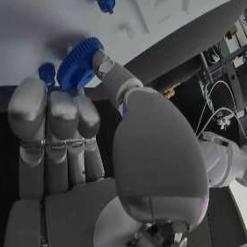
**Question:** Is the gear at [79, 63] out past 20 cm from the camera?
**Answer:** No.

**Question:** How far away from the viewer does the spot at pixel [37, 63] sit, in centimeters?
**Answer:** Roughly 10.5 cm.

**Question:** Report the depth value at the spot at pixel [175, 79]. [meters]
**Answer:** Roughly 1.265 m.

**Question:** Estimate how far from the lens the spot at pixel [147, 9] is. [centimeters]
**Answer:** Roughly 10.5 cm.

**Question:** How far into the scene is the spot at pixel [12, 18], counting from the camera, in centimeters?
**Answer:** Roughly 4.6 cm.

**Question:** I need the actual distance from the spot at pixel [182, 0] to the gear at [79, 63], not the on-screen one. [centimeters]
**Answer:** Roughly 14.3 cm.

